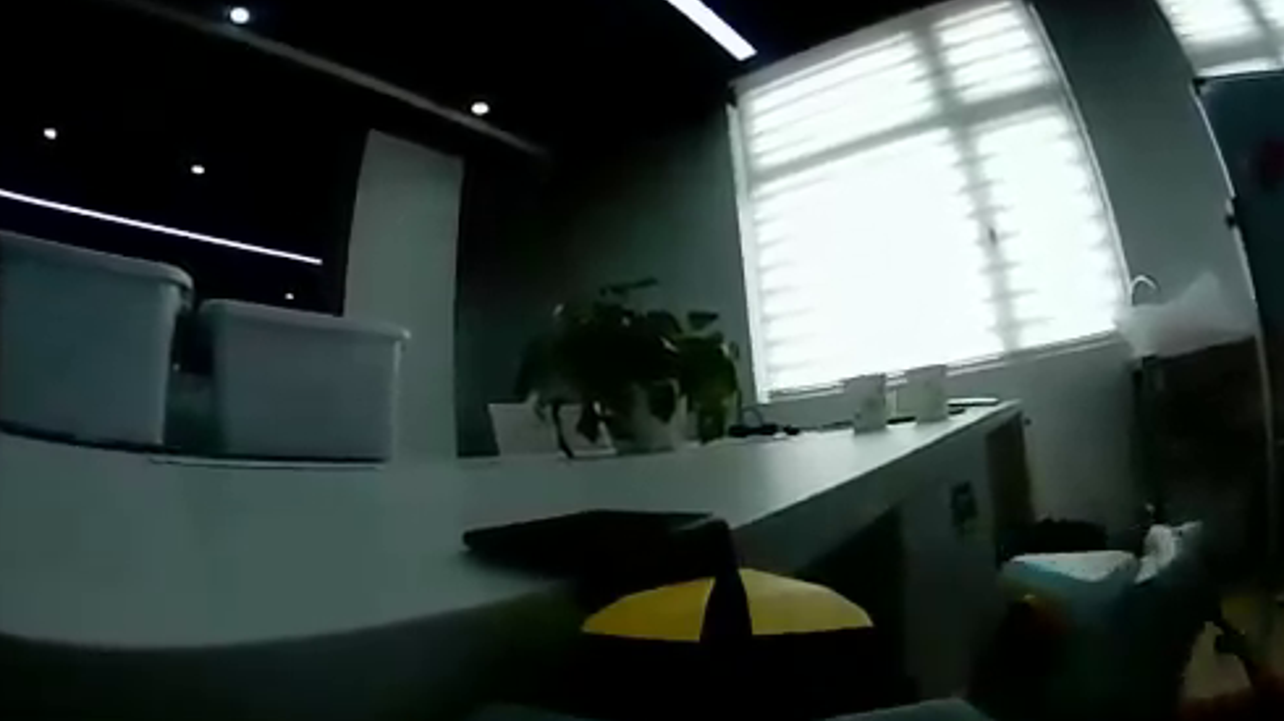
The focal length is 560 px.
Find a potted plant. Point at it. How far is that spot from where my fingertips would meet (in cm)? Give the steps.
Where the fingertips would meet: pixel (716, 522), depth ≈ 12.4 cm
Potted plant: pixel (614, 363), depth ≈ 97.4 cm
Forward = object depth − fingertip depth = 97.4 − 12.4 = 85.0 cm
Right of the fingertips ≈ -19.9 cm
Down from the fingertips ≈ 4.7 cm
Distance = √(forward² + right² + down²) = √(85.0² + (-19.9)² + 4.7²) = 87.4 cm
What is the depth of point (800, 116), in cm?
275.8
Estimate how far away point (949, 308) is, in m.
2.174
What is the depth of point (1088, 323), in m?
1.829
